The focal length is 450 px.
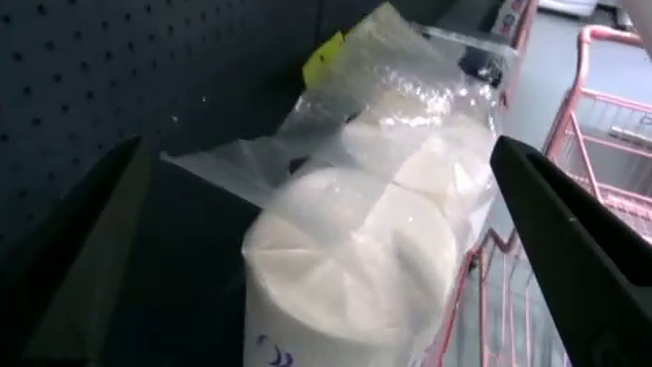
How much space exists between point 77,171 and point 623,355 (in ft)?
1.219

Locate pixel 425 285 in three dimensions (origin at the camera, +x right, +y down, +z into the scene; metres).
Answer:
(0.030, 0.031, 0.140)

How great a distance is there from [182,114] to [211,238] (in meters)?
0.166

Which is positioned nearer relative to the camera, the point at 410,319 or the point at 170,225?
the point at 410,319

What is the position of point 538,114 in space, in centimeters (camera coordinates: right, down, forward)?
(130.4, -42.7, 283.8)

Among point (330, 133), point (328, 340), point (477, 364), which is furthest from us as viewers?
point (477, 364)

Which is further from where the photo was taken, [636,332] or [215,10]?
[215,10]

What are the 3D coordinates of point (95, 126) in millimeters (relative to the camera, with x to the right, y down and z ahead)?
(-191, -47, 352)

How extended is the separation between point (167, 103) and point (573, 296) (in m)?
0.412

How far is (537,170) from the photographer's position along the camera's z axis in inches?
4.24

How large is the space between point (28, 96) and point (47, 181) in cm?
7.1

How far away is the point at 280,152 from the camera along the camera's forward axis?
18.5 centimetres

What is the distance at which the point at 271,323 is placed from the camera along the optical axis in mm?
143

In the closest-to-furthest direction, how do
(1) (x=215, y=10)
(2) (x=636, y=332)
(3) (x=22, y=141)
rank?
(2) (x=636, y=332) → (3) (x=22, y=141) → (1) (x=215, y=10)

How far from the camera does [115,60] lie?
35.0 centimetres

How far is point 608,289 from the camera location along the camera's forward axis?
0.264 feet

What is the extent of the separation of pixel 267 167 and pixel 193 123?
0.336m

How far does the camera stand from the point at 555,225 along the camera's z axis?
0.313ft

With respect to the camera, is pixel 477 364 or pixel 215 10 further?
pixel 477 364

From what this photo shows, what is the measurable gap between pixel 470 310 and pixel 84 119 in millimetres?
1384

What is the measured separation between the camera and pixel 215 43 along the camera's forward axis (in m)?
0.481

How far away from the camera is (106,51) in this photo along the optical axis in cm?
33.7

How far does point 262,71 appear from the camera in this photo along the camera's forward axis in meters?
0.598
